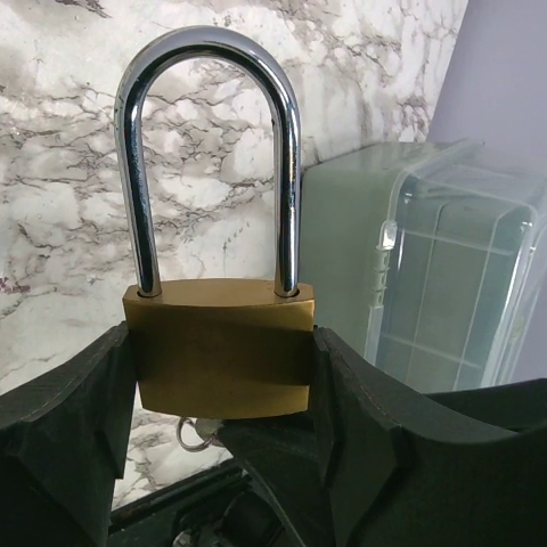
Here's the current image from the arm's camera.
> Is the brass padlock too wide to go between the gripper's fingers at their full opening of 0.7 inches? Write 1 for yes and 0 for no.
1
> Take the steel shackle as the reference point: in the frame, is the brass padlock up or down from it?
down
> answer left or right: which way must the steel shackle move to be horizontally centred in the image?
right
